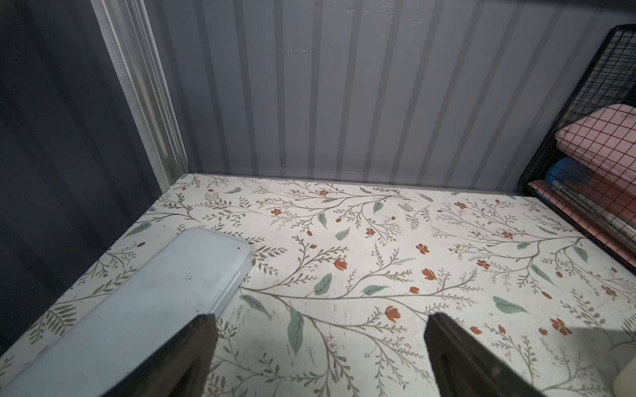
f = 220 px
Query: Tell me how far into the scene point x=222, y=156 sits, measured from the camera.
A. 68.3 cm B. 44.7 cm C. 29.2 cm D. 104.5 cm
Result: B
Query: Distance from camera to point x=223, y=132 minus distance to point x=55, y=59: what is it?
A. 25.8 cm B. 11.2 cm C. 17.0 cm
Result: C
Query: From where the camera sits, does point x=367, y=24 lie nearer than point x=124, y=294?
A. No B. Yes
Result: A
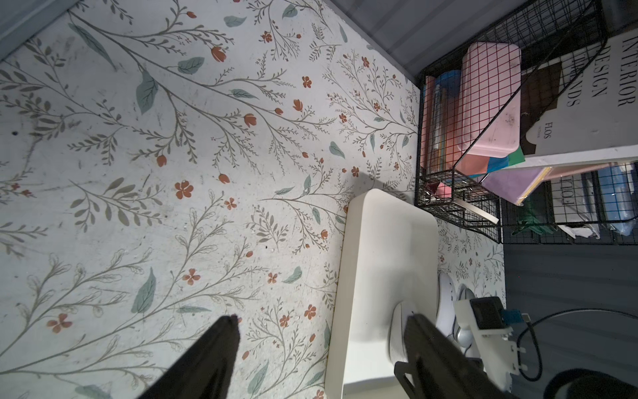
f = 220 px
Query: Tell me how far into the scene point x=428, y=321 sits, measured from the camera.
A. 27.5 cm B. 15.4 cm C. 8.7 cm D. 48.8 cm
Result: C
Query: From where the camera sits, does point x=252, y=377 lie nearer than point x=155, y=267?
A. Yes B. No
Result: B
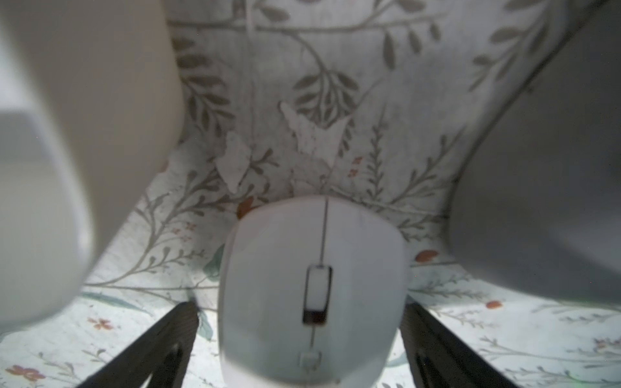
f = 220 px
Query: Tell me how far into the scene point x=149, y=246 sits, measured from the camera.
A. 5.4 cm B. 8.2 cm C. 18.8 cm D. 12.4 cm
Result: B
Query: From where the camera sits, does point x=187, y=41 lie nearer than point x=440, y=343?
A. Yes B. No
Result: A
